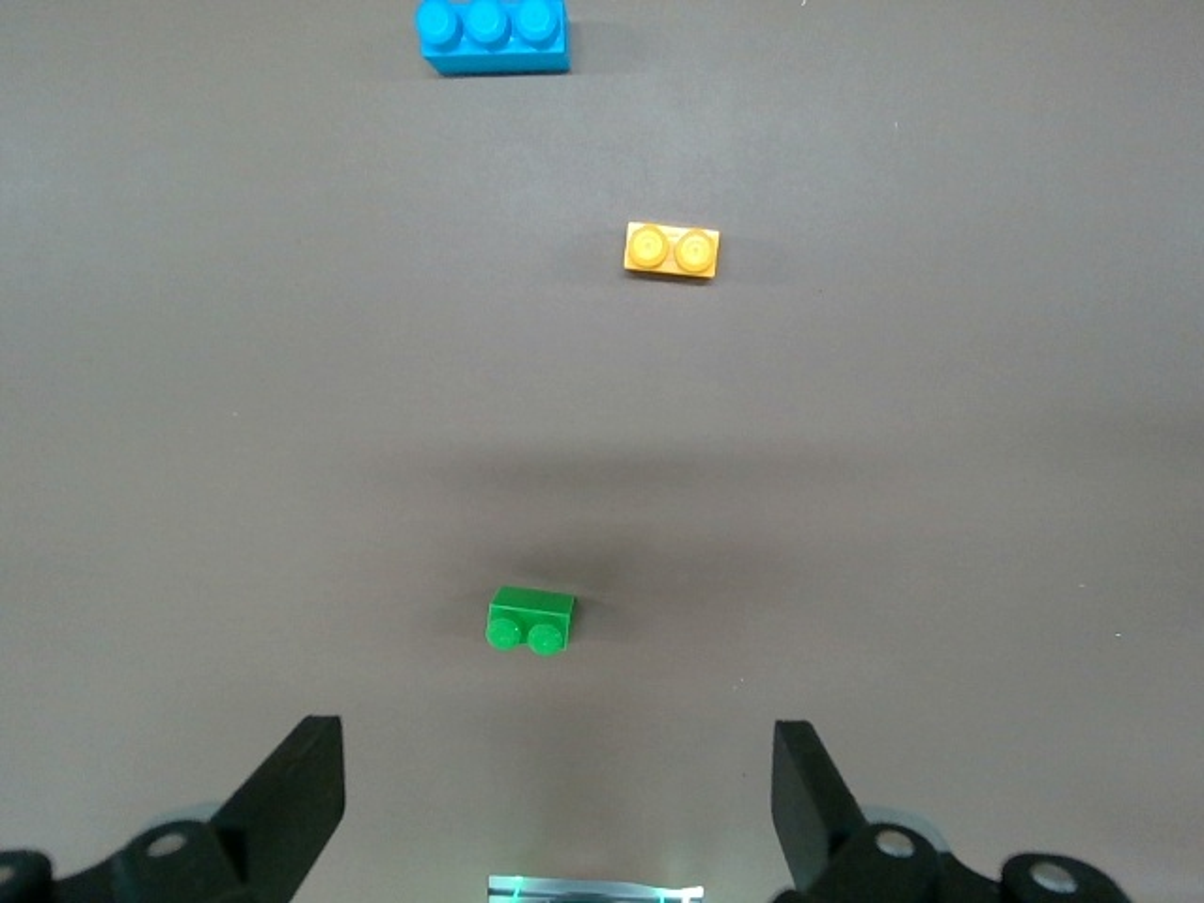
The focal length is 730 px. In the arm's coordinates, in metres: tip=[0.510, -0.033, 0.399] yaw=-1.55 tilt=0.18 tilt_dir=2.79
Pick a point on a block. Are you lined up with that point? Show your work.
Block: pixel (482, 36)
Where the gripper would land: (630, 404)
Offset right in the picture ≈ -0.090 m
Offset up in the picture ≈ 0.245 m
Picture right, in the arm's axes = (cos(yaw), sin(yaw)) = (cos(-1.55), sin(-1.55)) = (0.021, -1.000)
Picture up, in the arm's axes = (-sin(yaw), cos(yaw)) = (1.000, 0.021)
Move = offset right × picture right + offset up × picture up = -0.090 × (0.021, -1.000) + 0.245 × (1.000, 0.021) = (0.243, 0.095) m
Goal = tip + move = (0.510, -0.033) + (0.243, 0.095) = (0.753, 0.062) m
Distance to move = √(0.243² + 0.095²) = 0.261 m
Lined up (within 0.02 m)? 0.261 ≥ 0.02, so no
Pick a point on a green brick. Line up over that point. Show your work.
Green brick: pixel (523, 616)
Where the gripper would land: (630, 404)
Offset right in the picture ≈ -0.081 m
Offset up in the picture ≈ -0.155 m
Picture right, in the arm's axes = (cos(yaw), sin(yaw)) = (cos(-1.55), sin(-1.55)) = (0.021, -1.000)
Picture up, in the arm's axes = (-sin(yaw), cos(yaw)) = (1.000, 0.021)
Move = offset right × picture right + offset up × picture up = -0.081 × (0.021, -1.000) + (-0.155) × (1.000, 0.021) = (-0.157, 0.078) m
Goal = tip + move = (0.510, -0.033) + (-0.157, 0.078) = (0.353, 0.045) m
Distance to move = √((-0.157)² + 0.078²) = 0.175 m
Lined up before moving (within 0.02 m)? 0.175 ≥ 0.02, so no
